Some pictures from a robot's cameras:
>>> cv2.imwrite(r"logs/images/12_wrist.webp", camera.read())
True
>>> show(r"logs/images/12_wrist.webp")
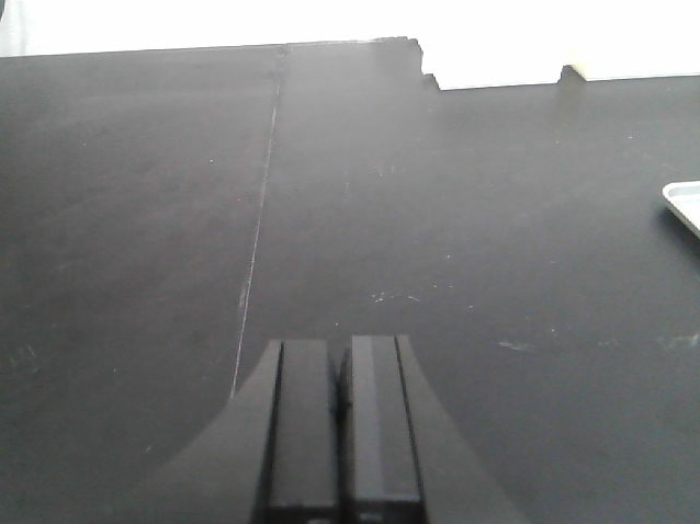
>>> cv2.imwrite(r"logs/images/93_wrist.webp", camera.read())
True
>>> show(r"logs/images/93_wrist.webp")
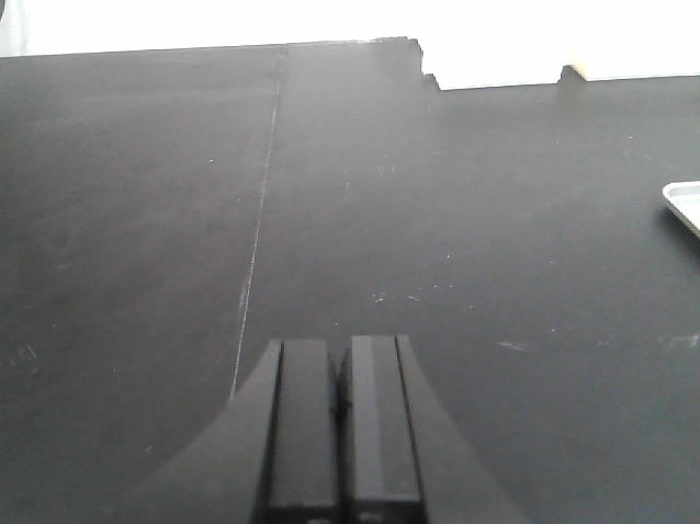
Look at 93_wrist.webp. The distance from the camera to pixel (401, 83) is 612 millimeters.
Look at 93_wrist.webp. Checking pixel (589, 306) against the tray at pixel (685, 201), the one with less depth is pixel (589, 306).
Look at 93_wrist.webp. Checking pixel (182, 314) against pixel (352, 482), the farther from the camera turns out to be pixel (182, 314).
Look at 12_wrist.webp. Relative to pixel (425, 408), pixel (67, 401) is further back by 193 millimeters.
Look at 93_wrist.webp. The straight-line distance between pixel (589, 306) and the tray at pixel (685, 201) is 140 millimeters.
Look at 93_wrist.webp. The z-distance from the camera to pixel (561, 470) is 249 millimeters.
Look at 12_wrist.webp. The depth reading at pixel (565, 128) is 506 millimeters.
